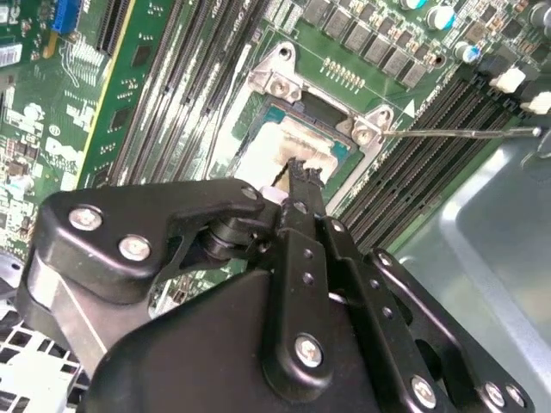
Work out how far point (294, 226) is from the camera's viewpoint.
=> roughly 0.113 m
Work out how far point (72, 371) is from the camera's viewpoint.
=> roughly 0.241 m
Work out how far point (374, 58) is from the camera's viewpoint.
=> roughly 0.145 m
Work out how far point (151, 241) is from the camera's viewpoint.
=> roughly 0.073 m
Work out how far point (178, 357) is from the camera's viewpoint.
=> roughly 0.056 m
Work out how far point (208, 263) is from the camera's viewpoint.
=> roughly 0.106 m
Could you estimate how far point (435, 52) is from the camera?
=> roughly 0.150 m
How far off is point (294, 226) from point (208, 263)?
=> roughly 0.030 m
